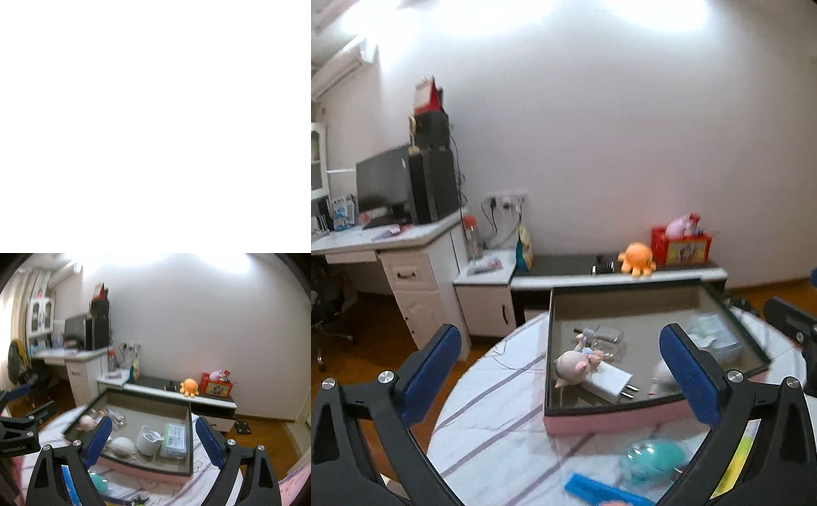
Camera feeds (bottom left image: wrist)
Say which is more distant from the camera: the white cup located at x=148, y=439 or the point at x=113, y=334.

The point at x=113, y=334 is deeper.

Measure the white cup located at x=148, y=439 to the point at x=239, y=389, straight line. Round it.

I'd say 60 inches.

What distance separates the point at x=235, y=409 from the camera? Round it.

38 inches from the camera.

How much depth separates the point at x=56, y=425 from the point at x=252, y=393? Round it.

It's 37 inches deeper.

